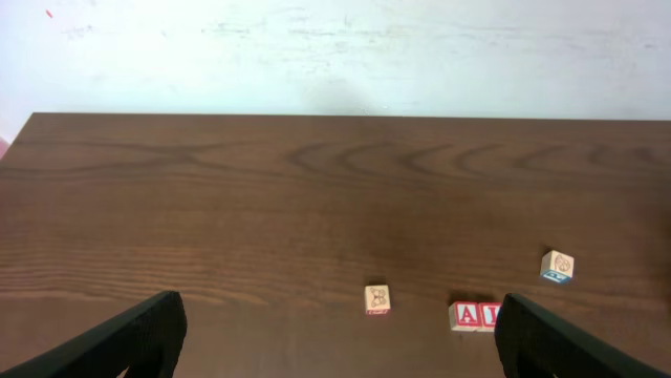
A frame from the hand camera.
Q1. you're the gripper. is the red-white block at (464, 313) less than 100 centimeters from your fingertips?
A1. Yes.

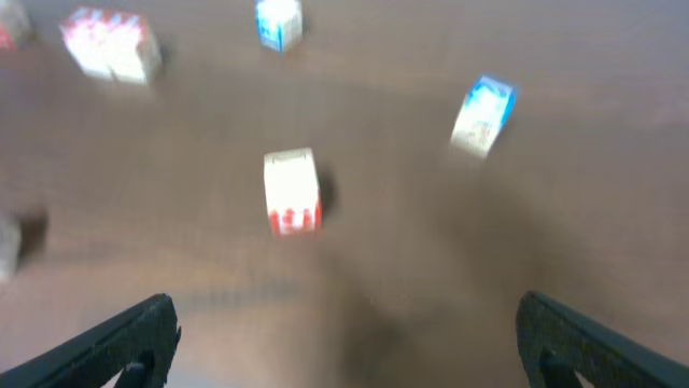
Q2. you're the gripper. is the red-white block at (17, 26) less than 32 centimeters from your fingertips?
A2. No.

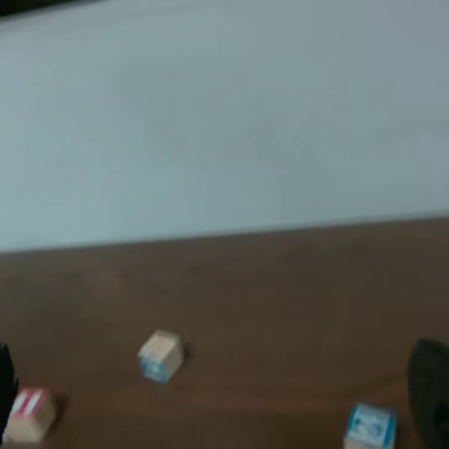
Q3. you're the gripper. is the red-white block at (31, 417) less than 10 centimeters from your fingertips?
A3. No.

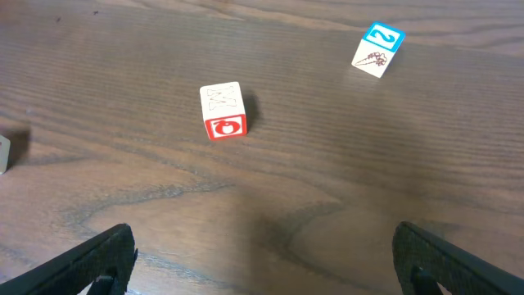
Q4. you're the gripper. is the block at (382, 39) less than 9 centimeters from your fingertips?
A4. No.

